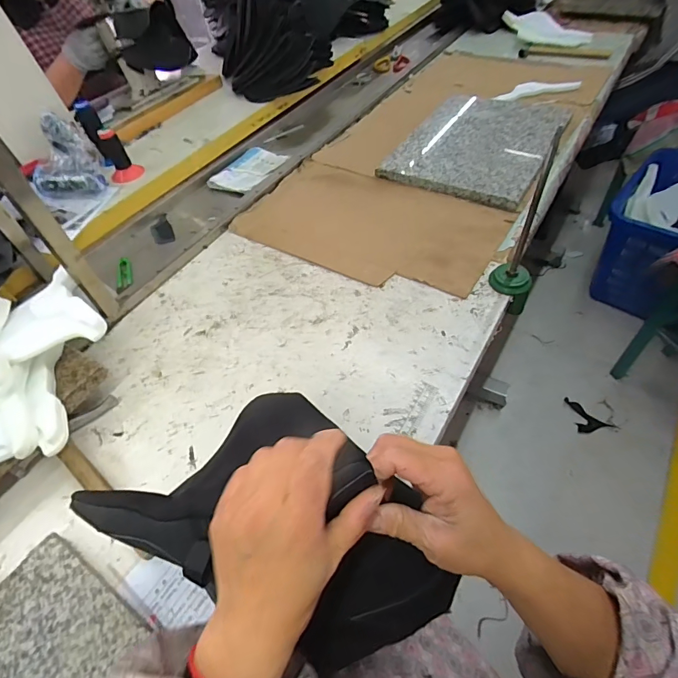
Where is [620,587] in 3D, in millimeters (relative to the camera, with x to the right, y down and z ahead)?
(197, 174, 291)

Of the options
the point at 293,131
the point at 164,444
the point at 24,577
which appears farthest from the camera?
the point at 293,131

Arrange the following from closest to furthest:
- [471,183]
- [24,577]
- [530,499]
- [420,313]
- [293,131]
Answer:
[24,577] < [420,313] < [471,183] < [293,131] < [530,499]

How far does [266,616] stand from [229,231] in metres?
0.691

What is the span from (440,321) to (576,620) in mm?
402

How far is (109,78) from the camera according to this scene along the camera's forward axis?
1.117 meters

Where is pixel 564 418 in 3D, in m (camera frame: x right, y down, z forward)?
(0.665, 0.233, 1.228)

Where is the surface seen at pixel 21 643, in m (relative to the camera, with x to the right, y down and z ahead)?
(-0.299, 0.286, 0.392)

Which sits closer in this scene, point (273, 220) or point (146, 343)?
point (146, 343)

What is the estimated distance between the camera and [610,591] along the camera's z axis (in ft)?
0.973

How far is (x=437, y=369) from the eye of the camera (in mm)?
564

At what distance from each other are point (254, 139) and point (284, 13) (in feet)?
0.996

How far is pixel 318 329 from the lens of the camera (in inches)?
24.80

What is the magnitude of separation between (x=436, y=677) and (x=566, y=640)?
0.254 meters

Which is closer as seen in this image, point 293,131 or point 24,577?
point 24,577

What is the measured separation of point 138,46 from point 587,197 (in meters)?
1.765

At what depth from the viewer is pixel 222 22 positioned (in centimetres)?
126.4

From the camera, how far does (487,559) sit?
0.266 metres

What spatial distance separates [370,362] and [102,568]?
0.390 m

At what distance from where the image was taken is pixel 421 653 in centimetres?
47.9

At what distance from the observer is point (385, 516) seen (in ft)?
0.898

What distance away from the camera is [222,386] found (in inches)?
22.94

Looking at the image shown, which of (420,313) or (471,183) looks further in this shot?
(471,183)
